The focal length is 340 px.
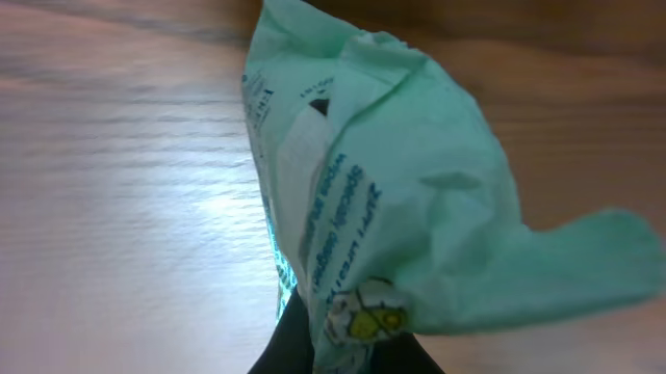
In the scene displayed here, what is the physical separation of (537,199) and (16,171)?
0.197m

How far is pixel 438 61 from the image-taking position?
108 mm

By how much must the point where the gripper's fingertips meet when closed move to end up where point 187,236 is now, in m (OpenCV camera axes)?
(-0.057, -0.015, 0.040)

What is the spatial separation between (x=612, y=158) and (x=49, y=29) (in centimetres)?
20.0

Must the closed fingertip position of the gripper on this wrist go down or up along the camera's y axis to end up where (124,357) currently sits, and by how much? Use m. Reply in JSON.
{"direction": "down", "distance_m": 0.053}

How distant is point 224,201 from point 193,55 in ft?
0.172

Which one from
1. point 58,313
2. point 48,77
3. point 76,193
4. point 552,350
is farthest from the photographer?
point 552,350

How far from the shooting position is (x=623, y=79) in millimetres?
118

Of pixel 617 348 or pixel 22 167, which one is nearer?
pixel 22 167

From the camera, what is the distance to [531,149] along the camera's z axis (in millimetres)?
129

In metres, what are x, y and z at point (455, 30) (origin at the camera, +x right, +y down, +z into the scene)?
(0.039, -0.048, 0.104)

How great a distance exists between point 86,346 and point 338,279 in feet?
0.551

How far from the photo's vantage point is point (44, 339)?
0.516ft

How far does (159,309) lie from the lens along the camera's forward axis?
15.4 centimetres

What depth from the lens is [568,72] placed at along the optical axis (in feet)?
0.375

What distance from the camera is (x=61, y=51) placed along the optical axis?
0.316 ft

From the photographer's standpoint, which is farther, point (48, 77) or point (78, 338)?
point (78, 338)

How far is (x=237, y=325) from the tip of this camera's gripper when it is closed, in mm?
90

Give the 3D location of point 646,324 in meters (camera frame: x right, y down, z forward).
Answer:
(0.189, 0.083, 0.200)

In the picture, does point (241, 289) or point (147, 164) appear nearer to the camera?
point (147, 164)

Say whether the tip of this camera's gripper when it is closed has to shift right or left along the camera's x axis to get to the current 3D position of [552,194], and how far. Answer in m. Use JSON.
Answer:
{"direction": "right", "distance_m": 0.094}

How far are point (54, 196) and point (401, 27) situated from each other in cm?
13.3

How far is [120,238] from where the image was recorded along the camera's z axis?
132 mm

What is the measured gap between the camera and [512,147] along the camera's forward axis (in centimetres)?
12.8

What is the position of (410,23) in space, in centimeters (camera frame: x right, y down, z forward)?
(2.4, -4.9, 10.2)

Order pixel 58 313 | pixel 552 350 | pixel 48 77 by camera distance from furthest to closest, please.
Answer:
1. pixel 552 350
2. pixel 58 313
3. pixel 48 77

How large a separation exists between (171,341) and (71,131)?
0.112m
